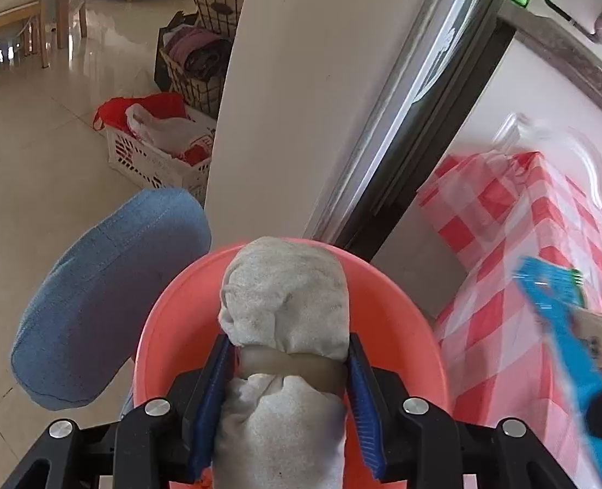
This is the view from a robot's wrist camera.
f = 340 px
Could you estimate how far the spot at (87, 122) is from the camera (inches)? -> ~42.6 inches
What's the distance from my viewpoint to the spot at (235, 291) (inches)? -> ~4.2 inches
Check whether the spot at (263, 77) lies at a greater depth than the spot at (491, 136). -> no
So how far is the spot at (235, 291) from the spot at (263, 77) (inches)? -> ~13.7 inches
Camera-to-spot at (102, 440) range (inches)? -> ~2.4 inches
